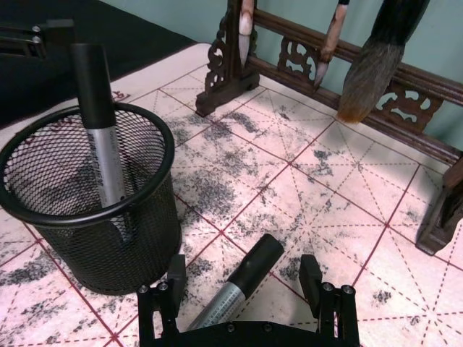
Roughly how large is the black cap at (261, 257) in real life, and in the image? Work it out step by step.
Physical size: about 4.4 cm
Opposite edges: (239, 287), (276, 239)
Size in pixels = sqrt((276 - 239)^2 + (287 - 239)^2) = 61 px
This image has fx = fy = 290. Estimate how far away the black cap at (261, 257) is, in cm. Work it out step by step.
Distance from the camera = focal length * physical size / size in pixels = 290 * 4.4 / 61 = 20.9 cm
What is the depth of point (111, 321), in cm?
18.0
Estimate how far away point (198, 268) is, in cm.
20.5
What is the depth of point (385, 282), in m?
0.20
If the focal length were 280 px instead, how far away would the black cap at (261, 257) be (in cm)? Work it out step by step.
Distance from the camera = focal length * physical size / size in pixels = 280 * 4.4 / 61 = 20.2 cm
